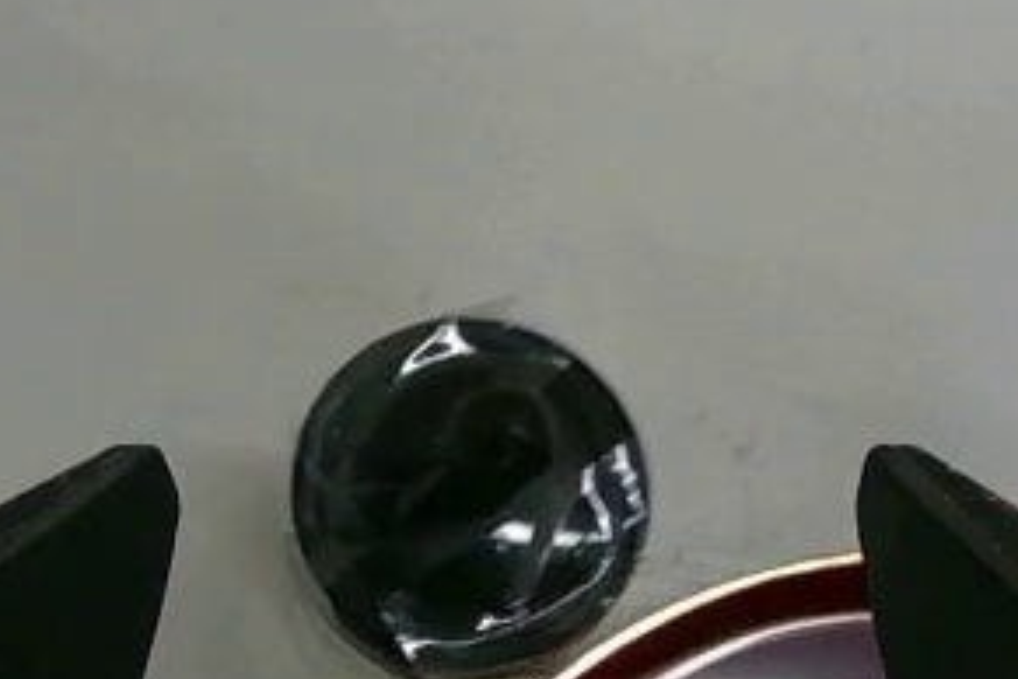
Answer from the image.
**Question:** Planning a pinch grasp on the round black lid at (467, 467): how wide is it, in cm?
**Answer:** Approximately 6.0 cm.

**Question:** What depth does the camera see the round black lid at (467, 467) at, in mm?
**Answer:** Approximately 229 mm.

